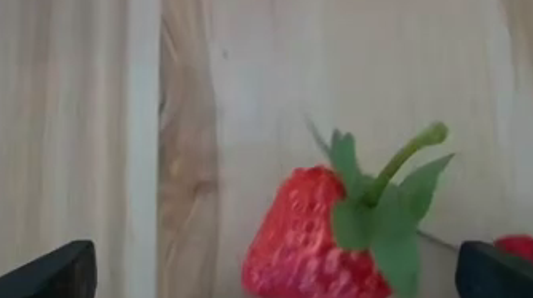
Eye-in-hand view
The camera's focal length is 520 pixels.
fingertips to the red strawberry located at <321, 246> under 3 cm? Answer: Yes.
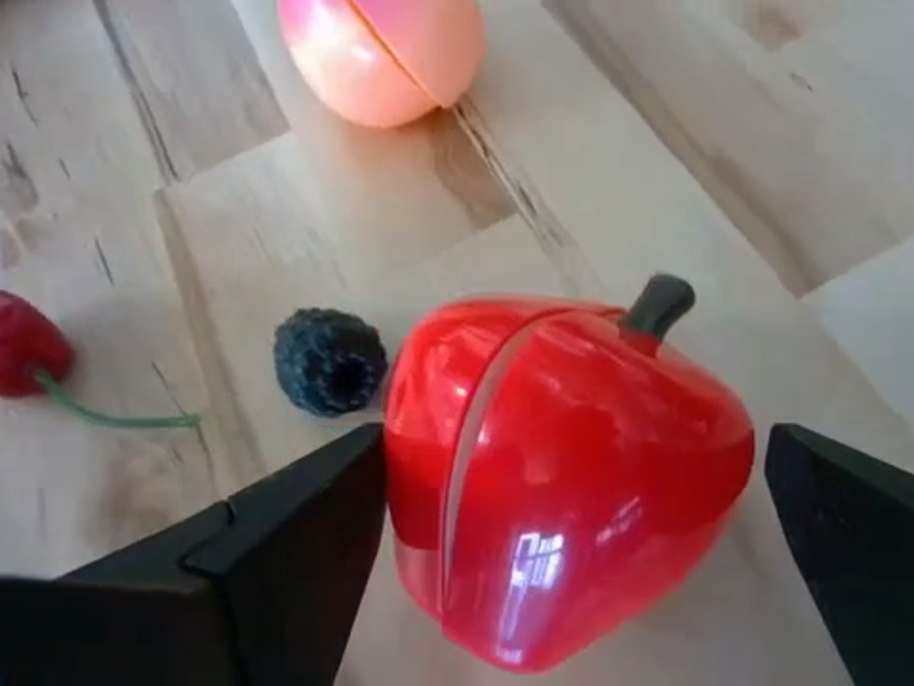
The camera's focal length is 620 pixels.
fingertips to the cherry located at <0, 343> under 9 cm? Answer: No.
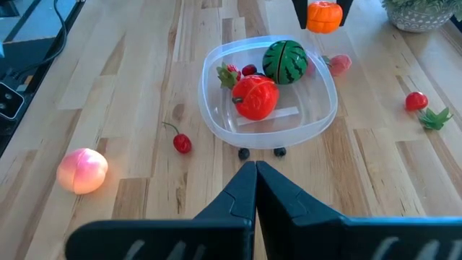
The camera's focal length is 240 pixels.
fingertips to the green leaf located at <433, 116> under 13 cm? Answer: No.
